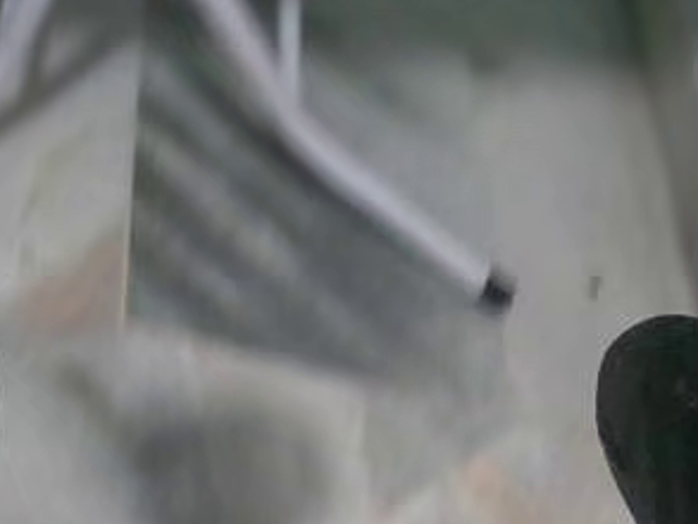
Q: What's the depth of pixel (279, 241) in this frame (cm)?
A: 84.0 centimetres.
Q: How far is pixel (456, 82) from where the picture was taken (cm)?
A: 95.5 centimetres.
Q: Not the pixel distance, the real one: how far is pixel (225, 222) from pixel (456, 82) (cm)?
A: 27.4 centimetres.
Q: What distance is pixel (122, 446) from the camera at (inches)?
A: 28.6 inches.
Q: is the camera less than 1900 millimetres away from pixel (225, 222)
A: Yep.
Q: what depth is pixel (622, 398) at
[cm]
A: 10.0 centimetres.
